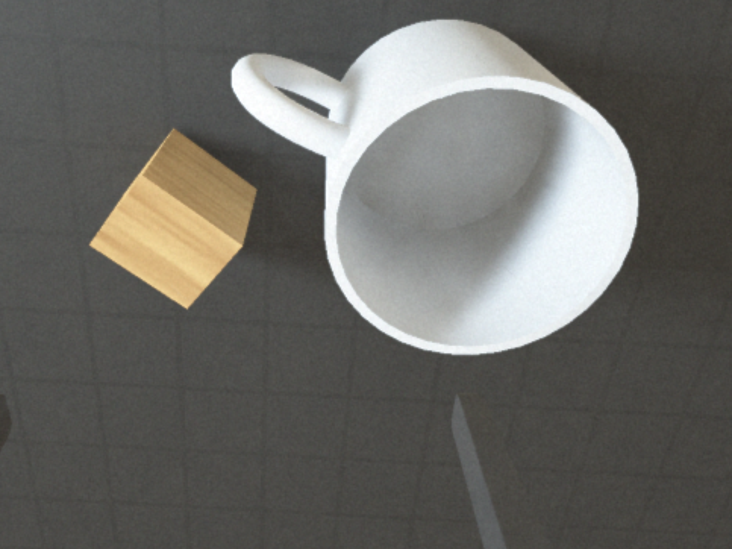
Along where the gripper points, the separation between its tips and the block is 109 mm.
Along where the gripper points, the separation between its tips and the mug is 147 mm.
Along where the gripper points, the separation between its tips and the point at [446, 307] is 90 mm.
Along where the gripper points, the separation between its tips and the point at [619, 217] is 73 mm.
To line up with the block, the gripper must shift left.
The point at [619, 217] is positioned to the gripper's right.
